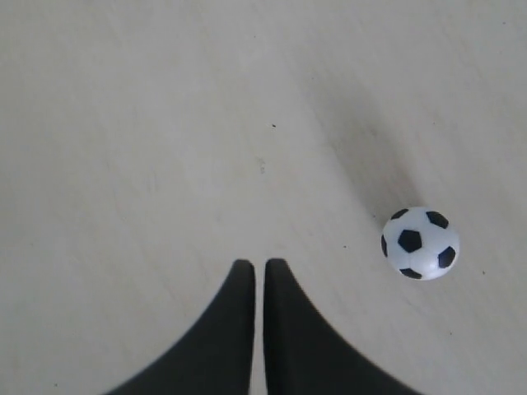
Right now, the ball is 9.6 centimeters from the gripper tips.
